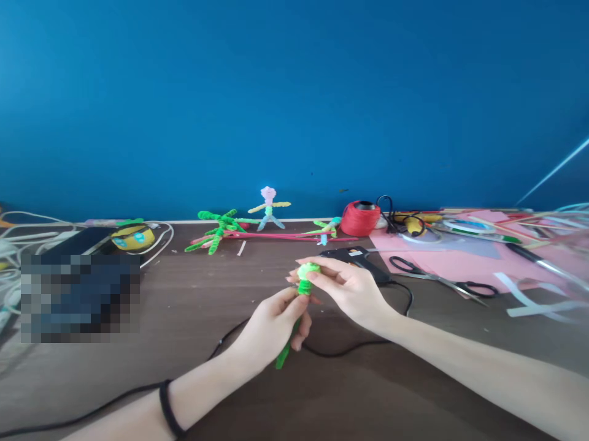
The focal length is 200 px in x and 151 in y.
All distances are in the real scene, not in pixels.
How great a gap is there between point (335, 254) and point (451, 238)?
0.278 metres

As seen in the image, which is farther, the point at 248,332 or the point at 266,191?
the point at 266,191

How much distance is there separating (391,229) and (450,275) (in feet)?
0.494

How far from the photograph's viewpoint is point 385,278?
0.322 m

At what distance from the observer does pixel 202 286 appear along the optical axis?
0.987ft

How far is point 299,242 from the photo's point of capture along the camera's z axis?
1.375 ft

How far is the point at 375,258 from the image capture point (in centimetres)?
39.1

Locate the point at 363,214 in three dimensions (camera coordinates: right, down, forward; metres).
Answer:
(0.136, -0.017, 0.406)

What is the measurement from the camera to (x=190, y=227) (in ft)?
1.475

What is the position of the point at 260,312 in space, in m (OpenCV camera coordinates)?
(-0.039, 0.138, 0.217)

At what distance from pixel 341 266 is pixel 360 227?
21.1 centimetres

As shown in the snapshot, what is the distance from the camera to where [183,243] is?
0.394m

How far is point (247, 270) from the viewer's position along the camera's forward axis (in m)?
0.341

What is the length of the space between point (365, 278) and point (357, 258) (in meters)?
0.135

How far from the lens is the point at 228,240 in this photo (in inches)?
16.17

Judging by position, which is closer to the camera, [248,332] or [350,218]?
[248,332]

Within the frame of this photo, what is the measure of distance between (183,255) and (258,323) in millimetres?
245

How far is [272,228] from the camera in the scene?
0.467 metres

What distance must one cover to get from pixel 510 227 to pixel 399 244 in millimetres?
276

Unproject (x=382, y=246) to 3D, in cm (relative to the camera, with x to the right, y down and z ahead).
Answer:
(18.0, 7.3, 42.0)
